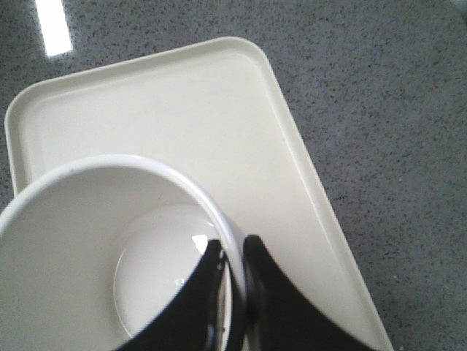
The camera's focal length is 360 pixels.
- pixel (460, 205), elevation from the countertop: 0mm
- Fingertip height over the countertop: 159mm
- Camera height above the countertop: 279mm
